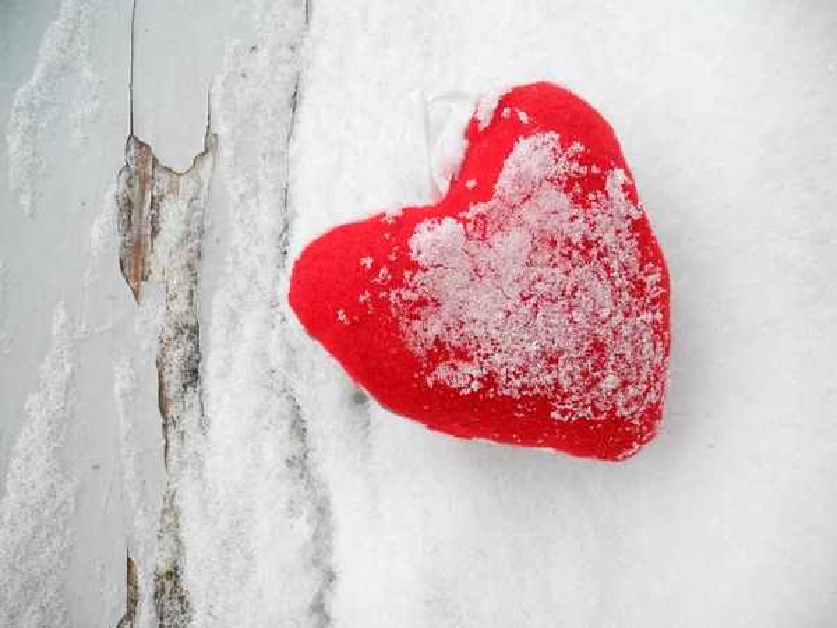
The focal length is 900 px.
1. How wide is the red plush heart at (x=507, y=289) from the gripper's point of view? A rough figure will do.
Roughly 8 cm
2. Next, the distance between the white ribbon loop at (x=437, y=127) and the red plush heart at (x=507, y=289). A rough figure will do.
Roughly 5 cm
